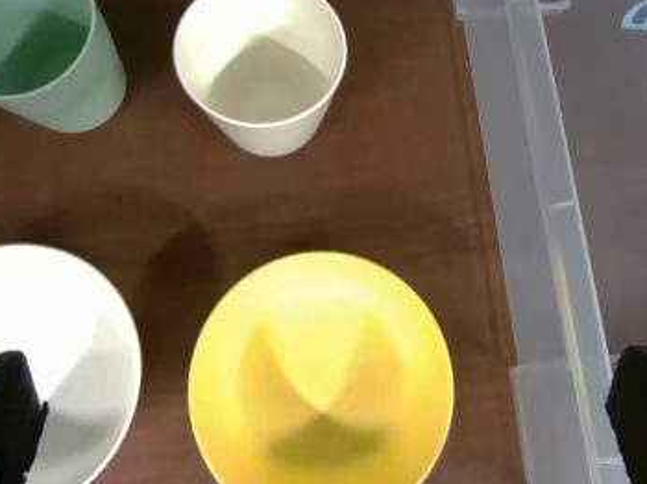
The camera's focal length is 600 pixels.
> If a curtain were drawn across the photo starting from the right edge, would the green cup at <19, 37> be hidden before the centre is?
no
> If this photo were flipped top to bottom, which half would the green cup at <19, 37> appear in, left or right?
left
